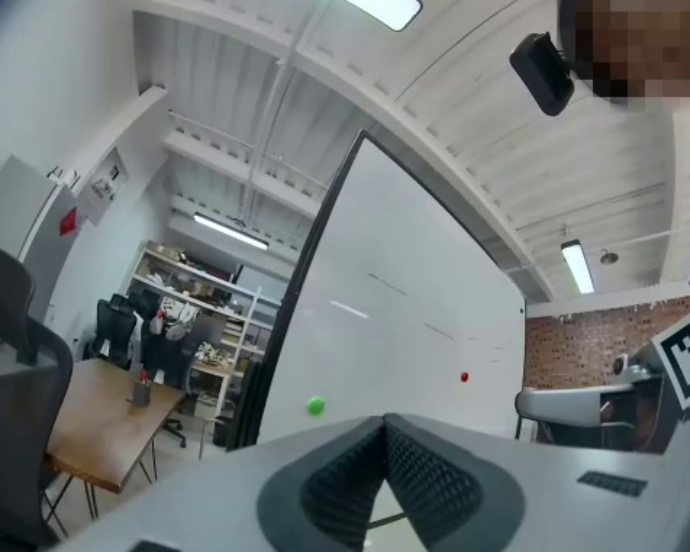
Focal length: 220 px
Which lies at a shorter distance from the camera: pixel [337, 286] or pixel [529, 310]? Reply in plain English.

Pixel [337, 286], by the look of it.

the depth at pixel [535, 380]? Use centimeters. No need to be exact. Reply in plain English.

It's 278 centimeters away.

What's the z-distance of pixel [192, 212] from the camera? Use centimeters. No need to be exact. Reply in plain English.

Around 404 centimeters.

